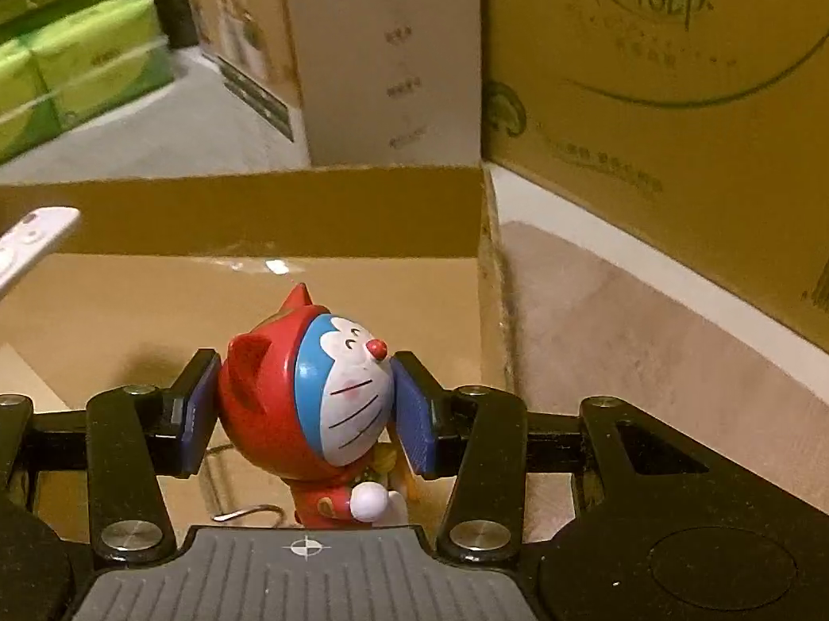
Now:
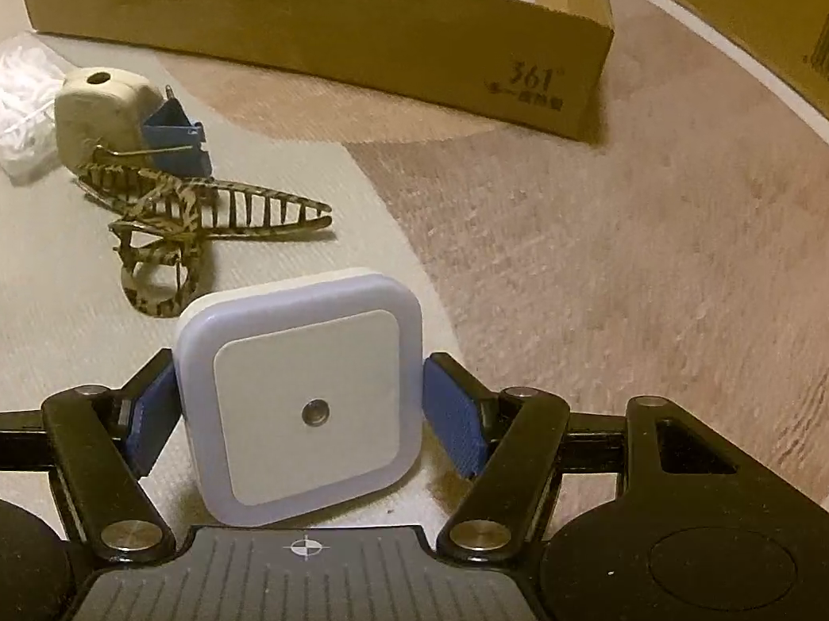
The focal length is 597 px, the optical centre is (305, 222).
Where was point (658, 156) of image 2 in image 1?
hidden
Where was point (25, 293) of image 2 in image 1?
out of view
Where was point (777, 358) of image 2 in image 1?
out of view
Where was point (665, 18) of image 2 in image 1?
[614, 282]
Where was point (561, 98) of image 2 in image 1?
out of view
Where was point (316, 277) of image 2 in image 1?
out of view
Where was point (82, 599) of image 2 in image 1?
on the gripper
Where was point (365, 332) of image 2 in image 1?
out of view
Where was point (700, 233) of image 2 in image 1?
out of view
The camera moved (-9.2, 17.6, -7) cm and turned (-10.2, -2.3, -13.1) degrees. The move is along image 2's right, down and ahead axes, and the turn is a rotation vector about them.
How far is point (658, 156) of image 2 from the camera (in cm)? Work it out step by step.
Same point in image 1: hidden, so can't triangulate
Depth by eye ≈ 26.7 cm
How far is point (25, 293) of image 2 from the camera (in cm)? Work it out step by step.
Same point in image 1: out of view, so can't triangulate
Depth by eye ≈ 21.5 cm
